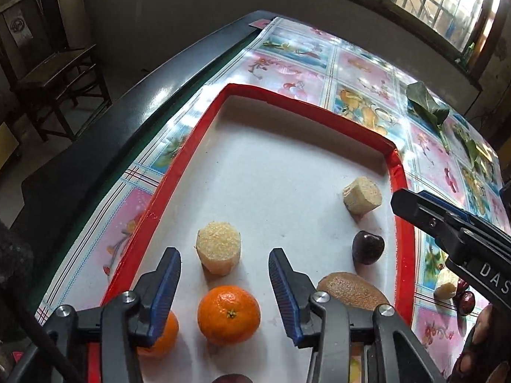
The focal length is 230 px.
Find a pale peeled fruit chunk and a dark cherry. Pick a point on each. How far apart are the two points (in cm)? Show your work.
Pale peeled fruit chunk: at (217, 240), depth ~ 13.4 cm
Dark cherry: at (368, 247), depth ~ 14.6 cm
Offset across the image ~ 11.4 cm
Depth offset = 14.6 - 13.4 = 1.2 cm
Straight-line distance = sqrt(offset across the image**2 + depth offset**2) = sqrt(11.4**2 + 1.2**2) = 11.5 cm
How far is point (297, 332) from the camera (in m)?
0.066
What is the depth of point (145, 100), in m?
0.233
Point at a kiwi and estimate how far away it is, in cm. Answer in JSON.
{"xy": [349, 289], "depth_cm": 11.5}
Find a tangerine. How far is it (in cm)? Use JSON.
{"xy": [227, 310], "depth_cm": 10.9}
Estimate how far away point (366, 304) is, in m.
0.106
